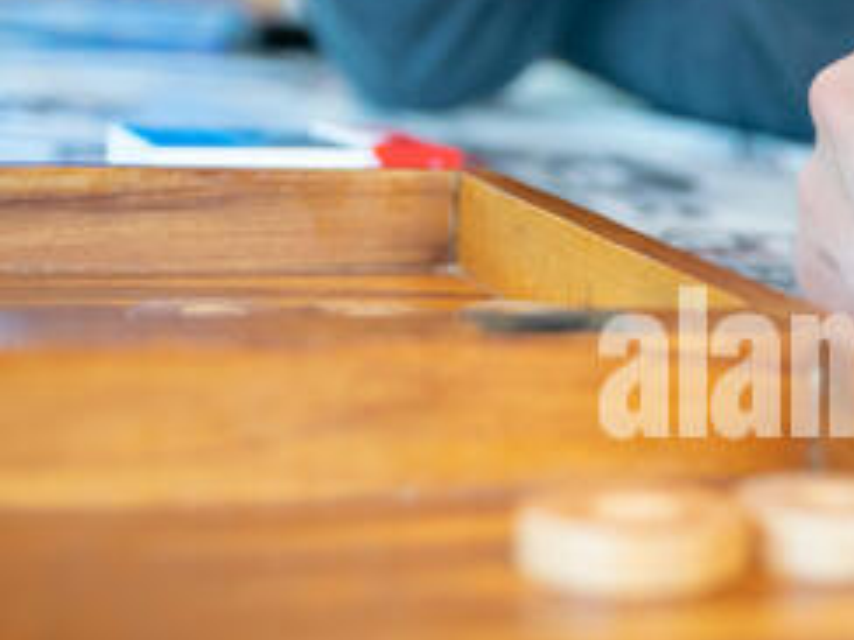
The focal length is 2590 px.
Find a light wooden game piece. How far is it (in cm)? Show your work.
Position in the image: (635, 543)
Endpoints: (516, 540), (747, 543)
Size in the image = √((747 − 516)² + (543 − 540)²) = 231 px
Actual size ≈ 3.1 cm
Distance = focal length × actual size ÷ size in the image = 2590 × 3.1 ÷ 231 = 34.8 cm
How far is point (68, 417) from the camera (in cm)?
37.5
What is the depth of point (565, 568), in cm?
34.7
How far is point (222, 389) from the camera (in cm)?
37.9
